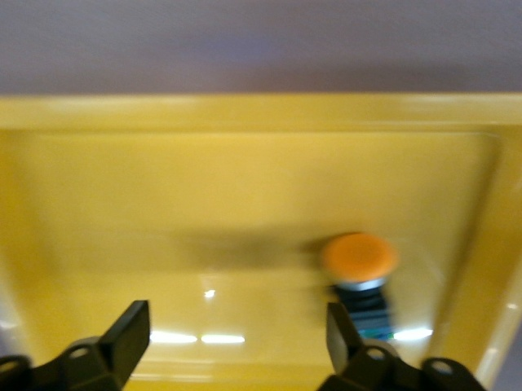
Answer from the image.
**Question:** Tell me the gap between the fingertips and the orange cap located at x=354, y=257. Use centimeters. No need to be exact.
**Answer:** Distance from the claw tips to the orange cap located at x=354, y=257 is estimated at 8 cm.

